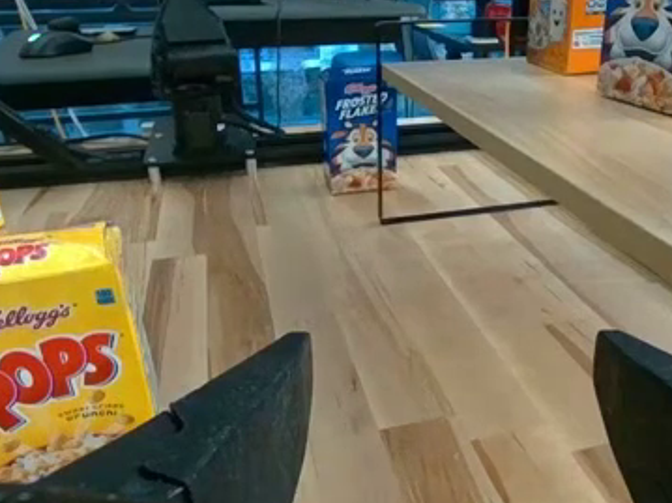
Which way, left or right, should the yellow cereal box seen at (14, 298) be dragged across the image to reach the orange box seen at (575, 6)?
=> right
Looking at the frame, which way is the orange box seen at (575, 6) from the yellow cereal box seen at (14, 298), up or down?
=> up
Is the yellow cereal box seen at (14, 298) a place that the orange box seen at (575, 6) reaches by moving closer to the camera or farther from the camera?
=> closer
